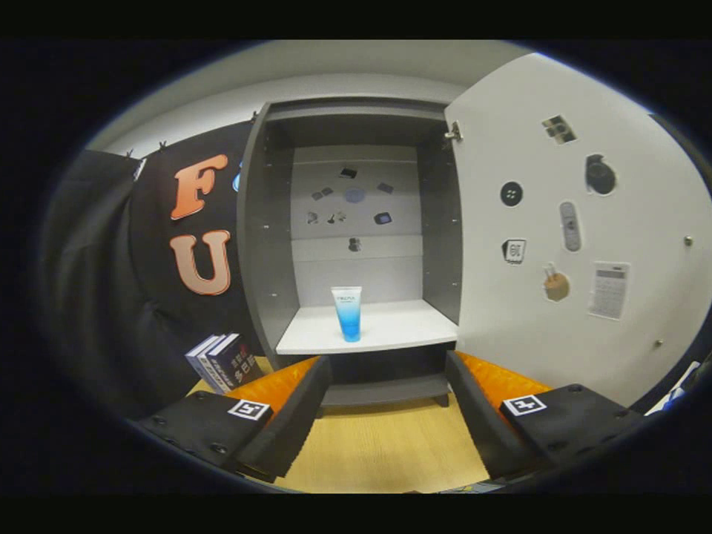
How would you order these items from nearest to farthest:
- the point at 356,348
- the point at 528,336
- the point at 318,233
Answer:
1. the point at 528,336
2. the point at 356,348
3. the point at 318,233

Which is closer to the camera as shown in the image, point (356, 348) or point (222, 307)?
point (356, 348)

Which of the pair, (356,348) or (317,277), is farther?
(317,277)

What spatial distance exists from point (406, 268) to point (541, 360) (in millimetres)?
526

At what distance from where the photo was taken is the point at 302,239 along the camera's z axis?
2.248 feet

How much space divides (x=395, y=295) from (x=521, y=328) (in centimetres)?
46.6

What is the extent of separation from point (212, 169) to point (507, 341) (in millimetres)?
1156

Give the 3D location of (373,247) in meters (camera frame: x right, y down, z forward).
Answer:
(0.050, -0.066, 0.702)

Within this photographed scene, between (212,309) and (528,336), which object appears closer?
(528,336)

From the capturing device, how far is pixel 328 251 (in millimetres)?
693

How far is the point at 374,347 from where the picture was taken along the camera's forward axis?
0.46 m

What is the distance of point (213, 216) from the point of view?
2.764 feet

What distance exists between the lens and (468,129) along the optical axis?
0.34 meters

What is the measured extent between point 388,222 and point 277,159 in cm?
37.4

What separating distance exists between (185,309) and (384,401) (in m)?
0.94

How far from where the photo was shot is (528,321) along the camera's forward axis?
9.95 inches

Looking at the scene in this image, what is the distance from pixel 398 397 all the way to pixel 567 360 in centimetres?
45.5

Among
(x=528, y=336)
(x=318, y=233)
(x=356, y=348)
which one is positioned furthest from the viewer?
(x=318, y=233)

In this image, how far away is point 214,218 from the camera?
2.769ft

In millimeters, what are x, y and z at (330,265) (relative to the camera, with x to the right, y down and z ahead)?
(-75, -4, 701)

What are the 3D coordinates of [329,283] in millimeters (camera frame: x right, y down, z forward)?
(-78, 56, 710)

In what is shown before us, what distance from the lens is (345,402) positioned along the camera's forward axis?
1.688ft

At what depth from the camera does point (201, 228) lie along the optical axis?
844mm
